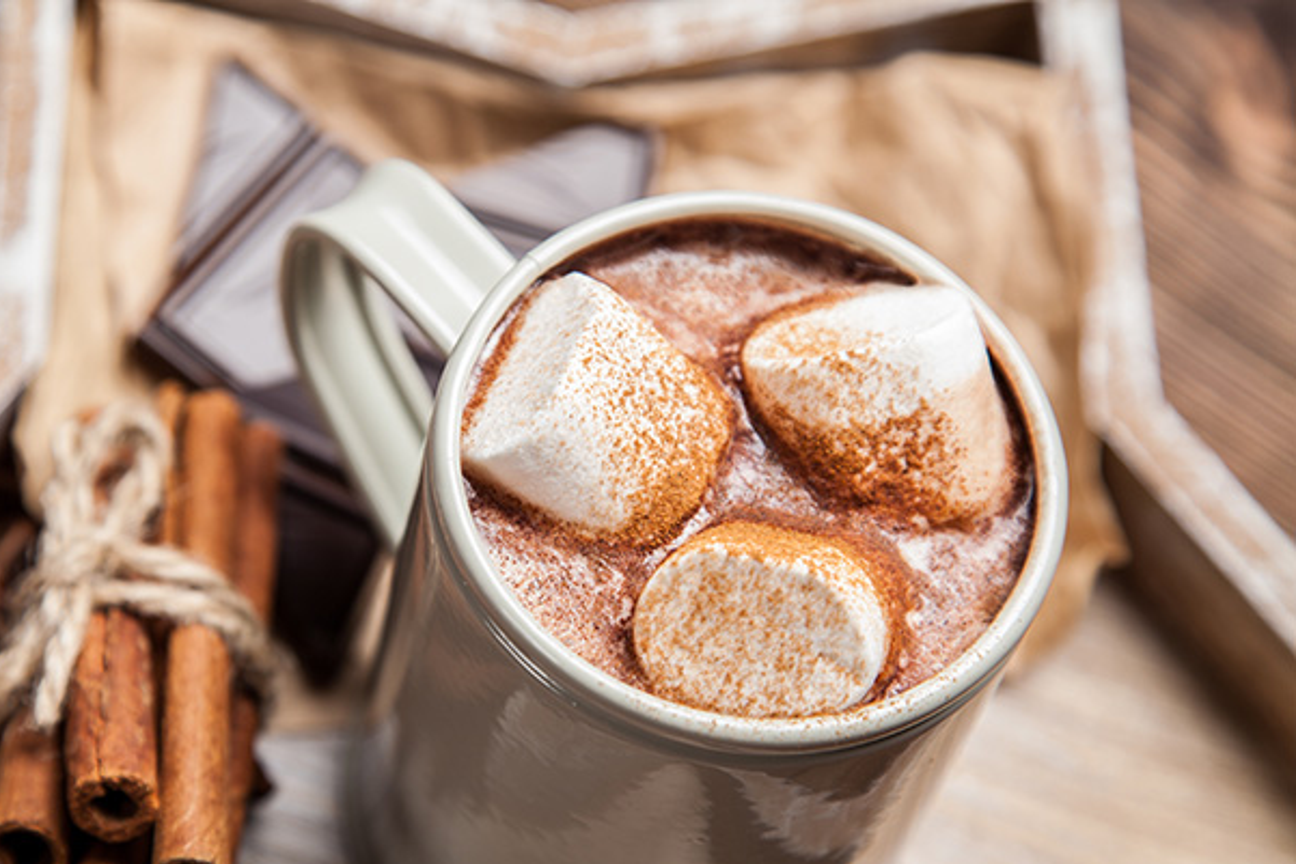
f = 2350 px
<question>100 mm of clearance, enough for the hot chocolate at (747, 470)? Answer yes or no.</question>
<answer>Yes.</answer>
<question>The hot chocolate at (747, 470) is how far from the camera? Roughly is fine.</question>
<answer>303 mm.</answer>
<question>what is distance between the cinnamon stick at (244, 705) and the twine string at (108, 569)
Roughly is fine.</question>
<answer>32 mm.</answer>
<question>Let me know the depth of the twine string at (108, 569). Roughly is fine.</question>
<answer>347 mm.</answer>
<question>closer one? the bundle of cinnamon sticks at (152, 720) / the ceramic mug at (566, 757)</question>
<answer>The ceramic mug.</answer>
